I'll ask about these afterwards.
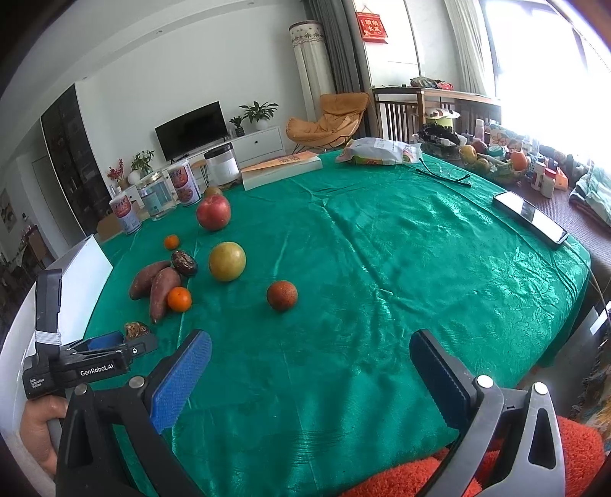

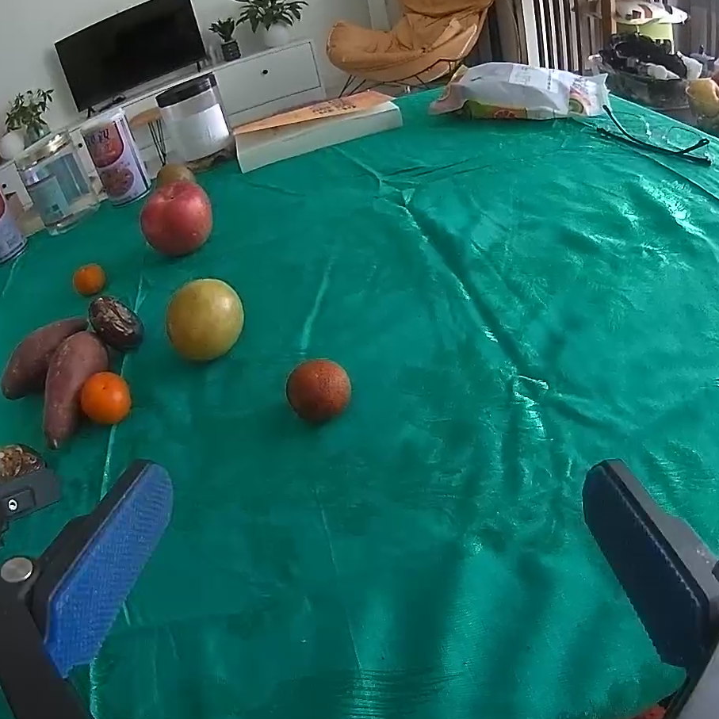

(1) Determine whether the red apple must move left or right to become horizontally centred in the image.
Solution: right
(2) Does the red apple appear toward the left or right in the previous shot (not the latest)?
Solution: left
